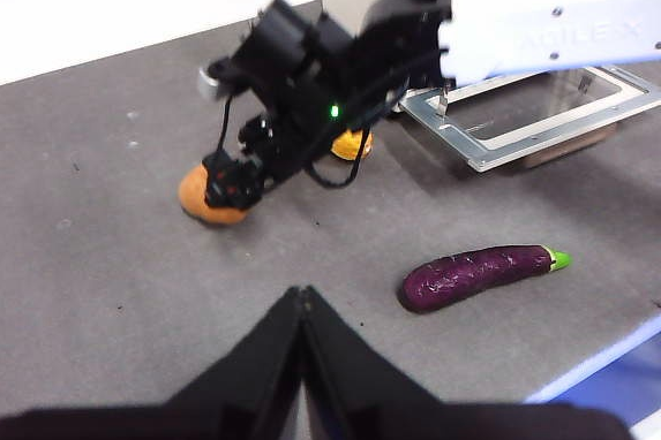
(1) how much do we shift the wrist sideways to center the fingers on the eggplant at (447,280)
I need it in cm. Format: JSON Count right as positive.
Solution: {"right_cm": 12.8}
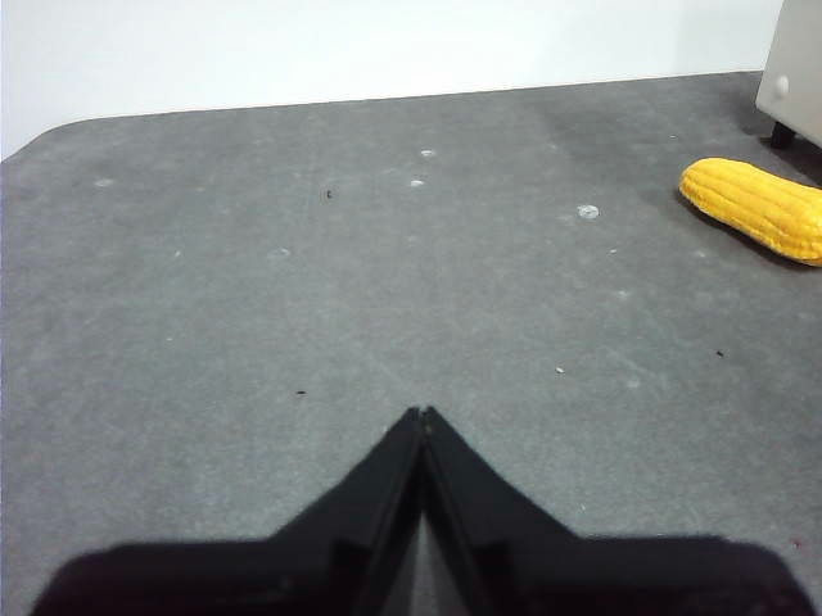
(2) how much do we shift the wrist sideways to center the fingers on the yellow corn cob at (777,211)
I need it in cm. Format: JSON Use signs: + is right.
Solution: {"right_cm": 21.9}
